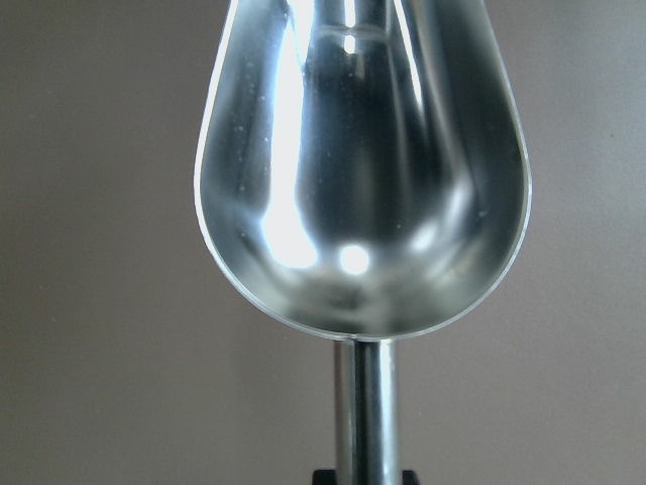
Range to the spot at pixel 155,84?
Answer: 11.7 inches
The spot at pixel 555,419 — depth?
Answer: 12.3 inches
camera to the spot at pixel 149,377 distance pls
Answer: 11.7 inches
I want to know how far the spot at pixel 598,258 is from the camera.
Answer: 12.4 inches
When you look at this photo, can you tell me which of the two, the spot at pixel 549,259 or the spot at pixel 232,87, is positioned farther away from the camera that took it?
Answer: the spot at pixel 549,259
